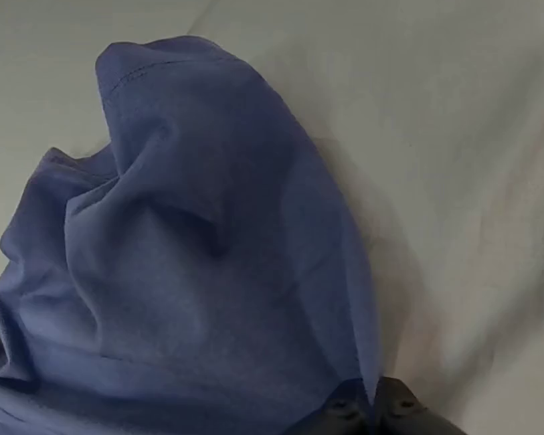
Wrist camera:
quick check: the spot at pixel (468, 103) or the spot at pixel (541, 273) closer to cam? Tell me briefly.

The spot at pixel (541, 273), I think.

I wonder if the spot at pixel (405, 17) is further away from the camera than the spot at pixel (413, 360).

Yes

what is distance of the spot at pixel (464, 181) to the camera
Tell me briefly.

11.9 centimetres from the camera.

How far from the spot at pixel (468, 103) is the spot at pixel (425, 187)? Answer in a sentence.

My estimate is 4.3 centimetres.

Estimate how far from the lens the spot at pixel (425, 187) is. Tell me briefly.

About 12.3 centimetres.

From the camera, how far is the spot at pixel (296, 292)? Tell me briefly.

Somewhere near 12.3 centimetres.

